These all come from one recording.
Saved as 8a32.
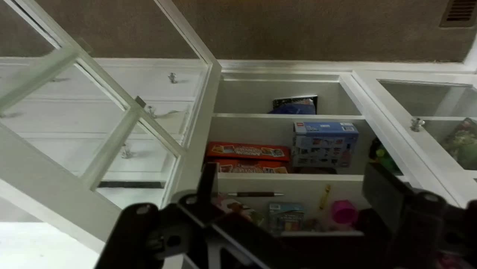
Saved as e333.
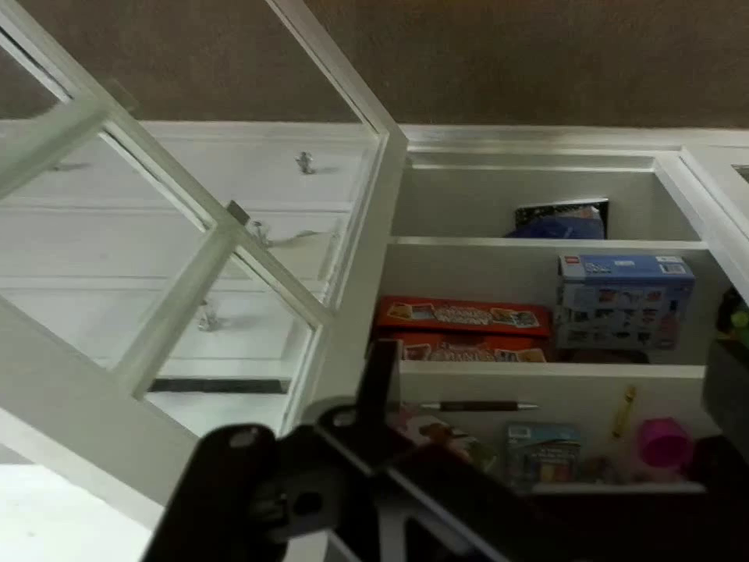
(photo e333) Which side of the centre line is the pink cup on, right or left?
Right.

